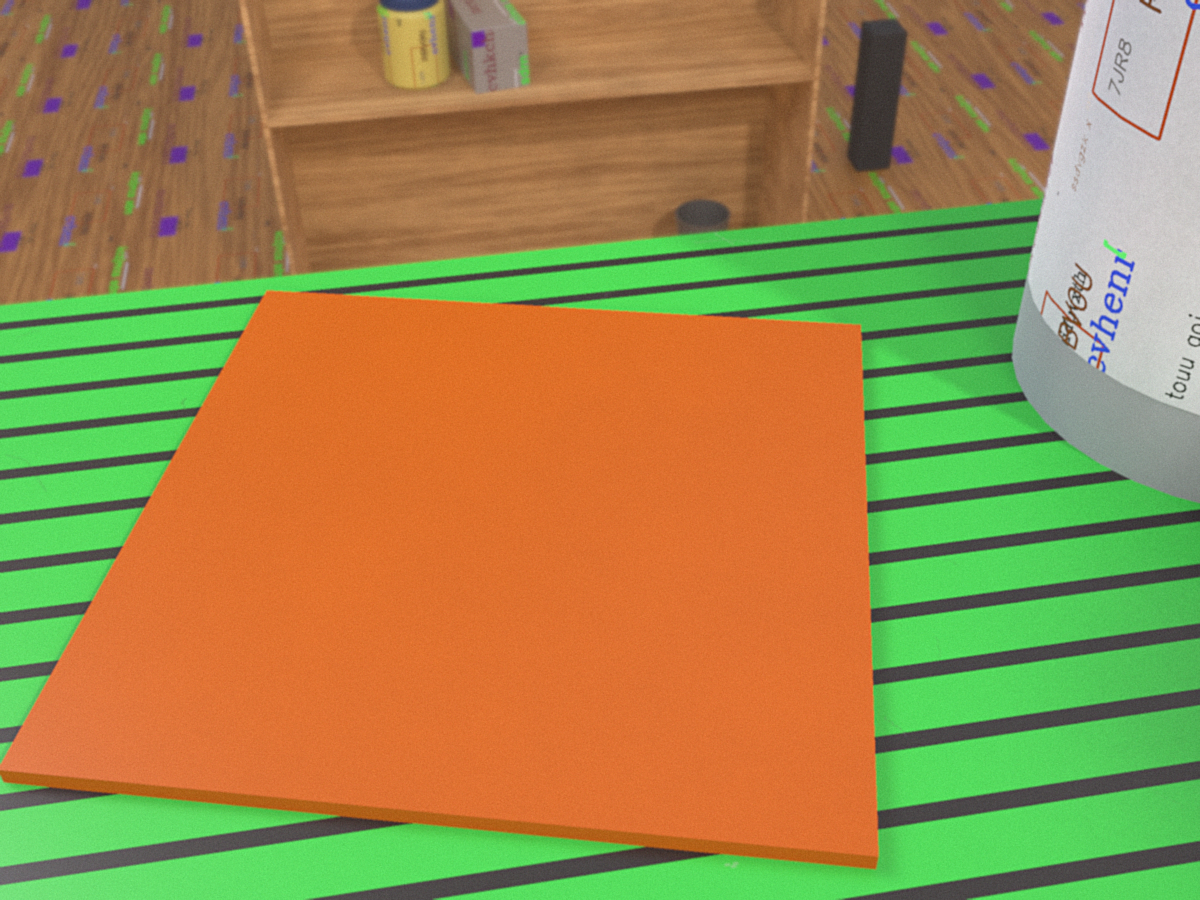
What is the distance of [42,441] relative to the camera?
212mm

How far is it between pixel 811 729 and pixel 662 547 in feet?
0.117

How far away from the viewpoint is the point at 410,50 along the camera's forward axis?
1486mm

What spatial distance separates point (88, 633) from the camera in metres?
0.178

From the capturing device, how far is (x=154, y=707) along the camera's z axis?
168mm

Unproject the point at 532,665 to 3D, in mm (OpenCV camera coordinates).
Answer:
(-9, 27, 173)

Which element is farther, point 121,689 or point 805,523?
point 805,523

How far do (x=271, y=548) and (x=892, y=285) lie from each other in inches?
4.66

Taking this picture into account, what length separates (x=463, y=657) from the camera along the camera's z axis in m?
0.174

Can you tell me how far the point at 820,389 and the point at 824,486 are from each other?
0.023 metres

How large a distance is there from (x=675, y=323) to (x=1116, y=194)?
2.92 inches

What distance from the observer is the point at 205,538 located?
191 millimetres

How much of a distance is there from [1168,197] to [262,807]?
0.136m

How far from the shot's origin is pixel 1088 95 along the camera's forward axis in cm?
18.6

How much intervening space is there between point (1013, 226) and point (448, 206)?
157.1 centimetres

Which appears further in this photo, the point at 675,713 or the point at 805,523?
the point at 805,523

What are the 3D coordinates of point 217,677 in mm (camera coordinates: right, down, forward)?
(-48, 29, 172)

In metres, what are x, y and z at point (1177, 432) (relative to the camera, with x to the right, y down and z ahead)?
(0.081, -0.002, 0.193)

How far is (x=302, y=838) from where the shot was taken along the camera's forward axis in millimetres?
157

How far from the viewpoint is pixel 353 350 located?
225 mm
